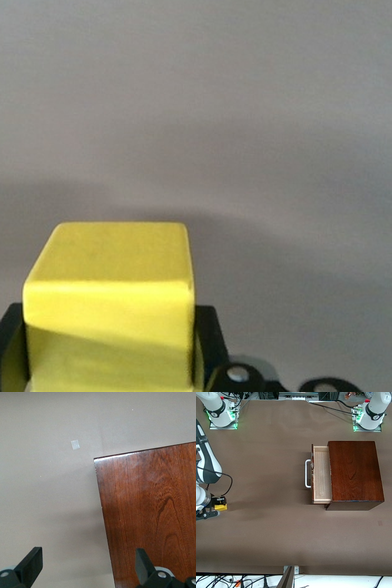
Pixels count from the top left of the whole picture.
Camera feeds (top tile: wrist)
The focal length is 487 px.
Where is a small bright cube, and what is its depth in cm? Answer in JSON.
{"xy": [109, 318], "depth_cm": 13.8}
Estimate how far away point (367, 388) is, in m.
0.26
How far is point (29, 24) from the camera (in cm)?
23.0
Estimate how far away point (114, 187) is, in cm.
24.5
